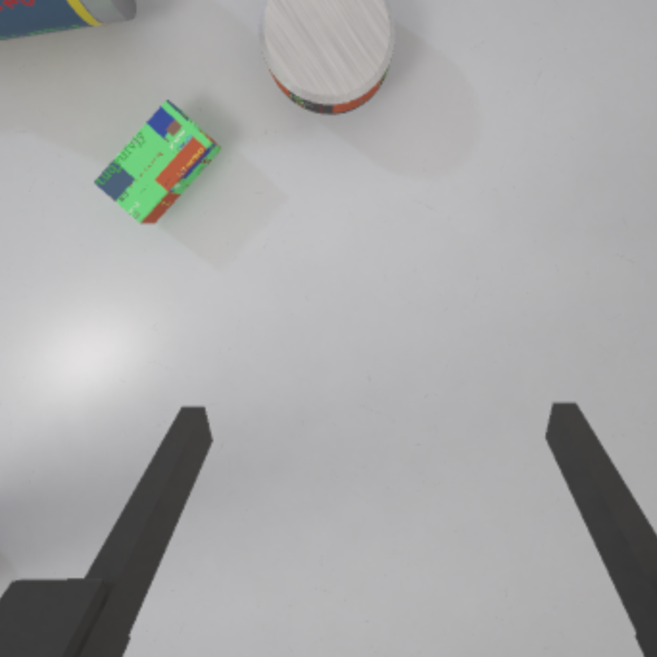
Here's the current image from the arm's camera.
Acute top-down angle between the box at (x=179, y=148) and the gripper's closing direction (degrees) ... 45 degrees
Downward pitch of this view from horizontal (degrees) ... 77 degrees
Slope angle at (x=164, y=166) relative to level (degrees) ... 0 degrees
